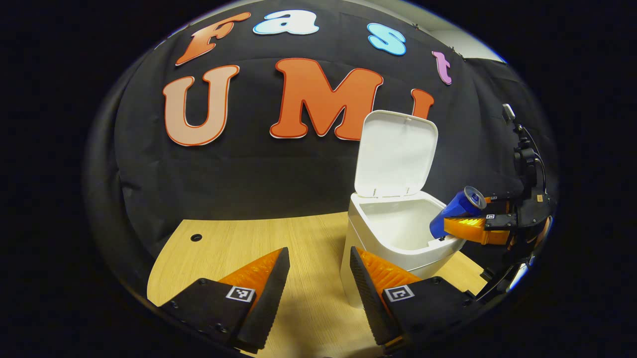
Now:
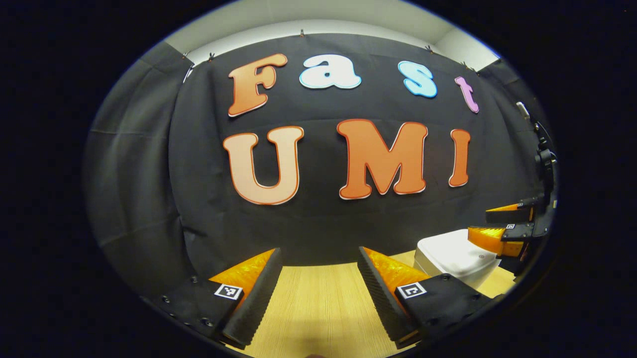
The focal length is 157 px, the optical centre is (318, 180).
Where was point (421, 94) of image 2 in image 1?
[385, 50]
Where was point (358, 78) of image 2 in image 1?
[316, 28]
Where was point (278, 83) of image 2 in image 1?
[231, 33]
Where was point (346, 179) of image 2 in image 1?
[278, 116]
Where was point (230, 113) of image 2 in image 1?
[176, 63]
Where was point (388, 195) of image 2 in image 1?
[328, 138]
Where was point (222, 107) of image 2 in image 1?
[172, 60]
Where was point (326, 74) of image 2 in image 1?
[283, 24]
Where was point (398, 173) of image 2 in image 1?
[341, 115]
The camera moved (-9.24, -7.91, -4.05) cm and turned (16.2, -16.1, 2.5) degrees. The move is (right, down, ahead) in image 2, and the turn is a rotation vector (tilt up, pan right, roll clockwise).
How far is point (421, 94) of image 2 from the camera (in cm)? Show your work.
Same point in image 1: (385, 50)
Lens distortion: too large to triangulate
Depth: about 49.4 cm
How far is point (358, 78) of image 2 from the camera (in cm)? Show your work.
Same point in image 1: (316, 28)
Lens distortion: too large to triangulate
Depth: about 51.7 cm
